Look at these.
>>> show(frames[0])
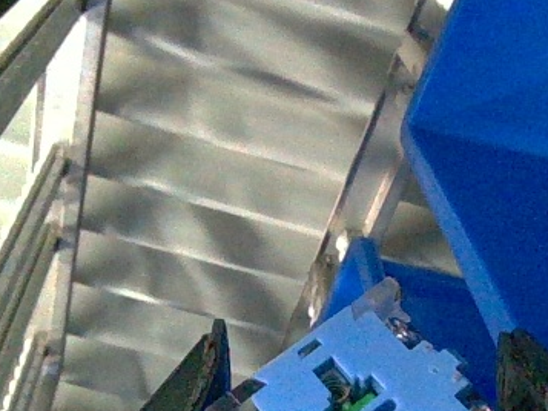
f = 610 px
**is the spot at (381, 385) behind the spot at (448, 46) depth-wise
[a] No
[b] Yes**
a

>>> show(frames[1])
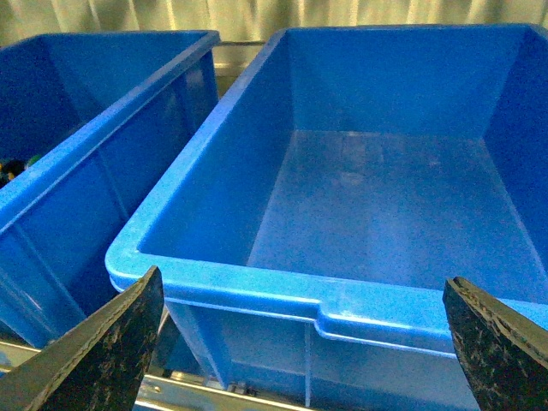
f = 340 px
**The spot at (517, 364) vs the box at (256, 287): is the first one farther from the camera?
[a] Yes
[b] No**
b

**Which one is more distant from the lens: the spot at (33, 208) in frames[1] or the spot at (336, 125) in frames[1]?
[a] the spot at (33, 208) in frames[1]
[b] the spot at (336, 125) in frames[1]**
b

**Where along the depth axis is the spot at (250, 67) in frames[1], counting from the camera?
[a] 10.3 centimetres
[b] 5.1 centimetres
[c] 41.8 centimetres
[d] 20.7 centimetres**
c

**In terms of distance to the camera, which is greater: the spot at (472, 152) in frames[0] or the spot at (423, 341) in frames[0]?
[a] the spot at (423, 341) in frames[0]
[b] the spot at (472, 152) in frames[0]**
b

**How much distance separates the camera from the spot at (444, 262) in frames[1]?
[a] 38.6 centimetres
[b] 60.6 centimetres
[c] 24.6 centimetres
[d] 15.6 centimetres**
a

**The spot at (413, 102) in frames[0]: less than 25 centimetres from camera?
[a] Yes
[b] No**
b

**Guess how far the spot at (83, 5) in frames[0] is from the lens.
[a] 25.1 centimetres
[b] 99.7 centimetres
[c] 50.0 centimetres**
b

